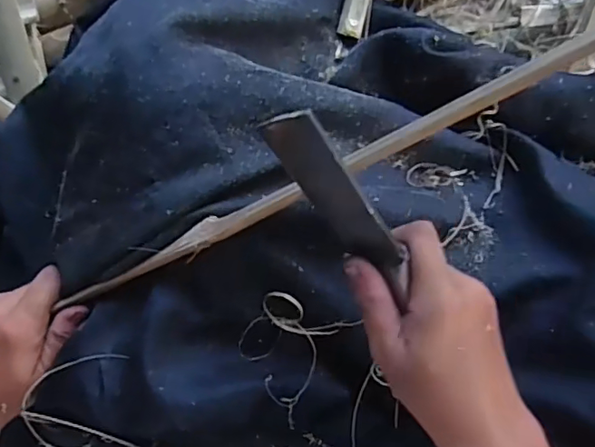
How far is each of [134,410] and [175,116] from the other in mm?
178

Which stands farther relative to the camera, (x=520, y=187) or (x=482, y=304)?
(x=520, y=187)

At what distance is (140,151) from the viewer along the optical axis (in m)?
0.33

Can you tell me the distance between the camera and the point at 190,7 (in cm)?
36.1

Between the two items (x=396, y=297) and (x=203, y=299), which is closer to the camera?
(x=396, y=297)

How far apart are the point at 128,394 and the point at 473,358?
0.673ft

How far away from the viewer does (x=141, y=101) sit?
0.32m

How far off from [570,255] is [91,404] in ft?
1.13

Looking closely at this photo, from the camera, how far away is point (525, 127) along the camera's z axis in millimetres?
435

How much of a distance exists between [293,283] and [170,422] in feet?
0.38

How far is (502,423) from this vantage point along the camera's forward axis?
0.937ft

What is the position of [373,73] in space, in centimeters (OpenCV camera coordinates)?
(6.3, -12.1, 44.4)

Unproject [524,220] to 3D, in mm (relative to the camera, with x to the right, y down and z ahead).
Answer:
(180, -2, 420)

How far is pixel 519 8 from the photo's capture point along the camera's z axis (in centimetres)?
46.0

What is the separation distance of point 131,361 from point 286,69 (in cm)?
24.6

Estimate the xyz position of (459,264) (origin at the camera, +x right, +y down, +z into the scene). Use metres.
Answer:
(0.118, 0.031, 0.387)

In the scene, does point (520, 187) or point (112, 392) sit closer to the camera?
point (112, 392)

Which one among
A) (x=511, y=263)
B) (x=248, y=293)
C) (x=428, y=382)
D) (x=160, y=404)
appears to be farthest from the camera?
(x=511, y=263)

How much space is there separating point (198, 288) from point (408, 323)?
0.13 m

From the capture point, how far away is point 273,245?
0.35 m

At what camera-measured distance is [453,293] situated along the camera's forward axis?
275mm

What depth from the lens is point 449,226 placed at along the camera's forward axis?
384 mm

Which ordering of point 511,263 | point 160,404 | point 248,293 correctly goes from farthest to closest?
point 511,263 → point 248,293 → point 160,404
